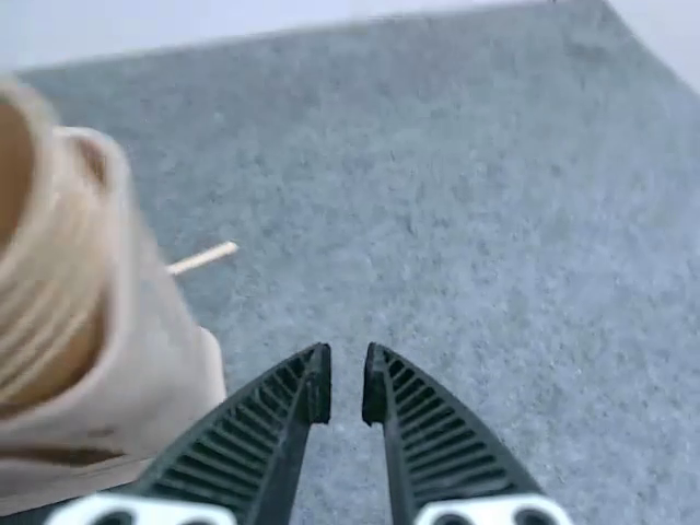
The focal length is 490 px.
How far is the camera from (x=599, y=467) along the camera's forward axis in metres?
0.25

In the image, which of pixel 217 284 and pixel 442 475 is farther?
pixel 217 284

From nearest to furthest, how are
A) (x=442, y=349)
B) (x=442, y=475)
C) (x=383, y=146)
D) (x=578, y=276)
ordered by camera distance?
(x=442, y=475) < (x=442, y=349) < (x=578, y=276) < (x=383, y=146)

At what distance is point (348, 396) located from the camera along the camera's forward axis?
10.39 inches

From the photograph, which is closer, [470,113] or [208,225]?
[208,225]

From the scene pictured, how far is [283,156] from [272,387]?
0.27 metres

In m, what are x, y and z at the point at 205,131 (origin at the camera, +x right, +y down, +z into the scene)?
(-0.116, -0.096, 0.362)

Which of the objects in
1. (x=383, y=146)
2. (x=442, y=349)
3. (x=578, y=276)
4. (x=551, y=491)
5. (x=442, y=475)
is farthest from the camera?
(x=383, y=146)

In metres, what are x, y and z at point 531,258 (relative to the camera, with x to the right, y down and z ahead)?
(0.109, -0.003, 0.321)

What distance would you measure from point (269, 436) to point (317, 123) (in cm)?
31.3

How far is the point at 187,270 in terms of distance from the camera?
0.979 feet

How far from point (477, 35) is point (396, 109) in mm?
131

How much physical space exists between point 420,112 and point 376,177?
0.259 ft

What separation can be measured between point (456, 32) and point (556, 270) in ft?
0.84

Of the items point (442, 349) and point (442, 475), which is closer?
point (442, 475)

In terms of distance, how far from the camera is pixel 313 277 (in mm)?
302

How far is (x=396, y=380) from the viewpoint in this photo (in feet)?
0.37

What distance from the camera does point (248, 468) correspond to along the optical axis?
85mm

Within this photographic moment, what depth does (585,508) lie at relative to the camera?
0.24m

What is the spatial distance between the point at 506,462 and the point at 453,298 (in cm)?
21.6

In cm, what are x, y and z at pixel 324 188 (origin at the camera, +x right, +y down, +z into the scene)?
(-2.7, -5.1, 34.0)

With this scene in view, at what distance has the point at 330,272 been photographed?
0.999 feet

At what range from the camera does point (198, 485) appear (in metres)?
0.08
